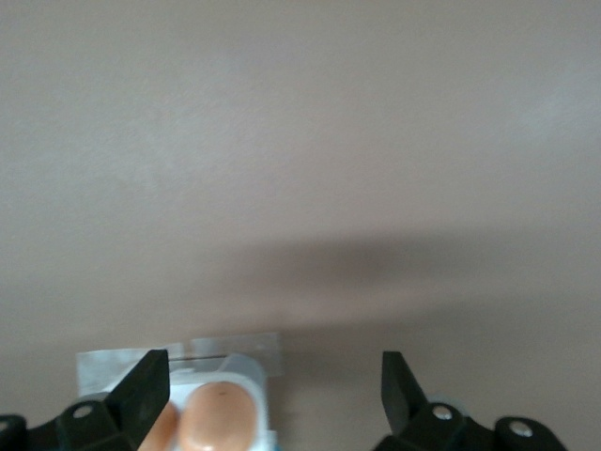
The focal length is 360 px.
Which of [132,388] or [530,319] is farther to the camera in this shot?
[530,319]

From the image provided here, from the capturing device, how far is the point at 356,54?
23.1 cm

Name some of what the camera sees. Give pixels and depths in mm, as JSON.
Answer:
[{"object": "egg", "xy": [218, 417], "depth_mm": 191}, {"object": "tray", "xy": [252, 369], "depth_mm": 227}]

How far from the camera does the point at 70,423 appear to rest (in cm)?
10.0

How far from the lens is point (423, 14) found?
231 millimetres

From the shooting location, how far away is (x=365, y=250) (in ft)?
0.788

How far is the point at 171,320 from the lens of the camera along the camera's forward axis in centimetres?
23.8

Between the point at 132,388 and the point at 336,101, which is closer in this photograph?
the point at 132,388

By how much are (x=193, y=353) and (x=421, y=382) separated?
15.5 cm

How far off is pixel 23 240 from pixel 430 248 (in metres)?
0.264

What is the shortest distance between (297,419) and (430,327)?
110 mm

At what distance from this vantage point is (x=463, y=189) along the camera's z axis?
240mm

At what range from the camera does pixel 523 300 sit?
0.247m

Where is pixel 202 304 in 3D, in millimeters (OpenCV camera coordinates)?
(-66, 51, 238)

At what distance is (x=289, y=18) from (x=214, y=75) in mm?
60

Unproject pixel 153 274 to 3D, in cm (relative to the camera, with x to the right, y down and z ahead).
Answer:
(-9.7, 3.1, 23.5)

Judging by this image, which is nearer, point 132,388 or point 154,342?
point 132,388

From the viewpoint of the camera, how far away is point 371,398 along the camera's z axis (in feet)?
0.810
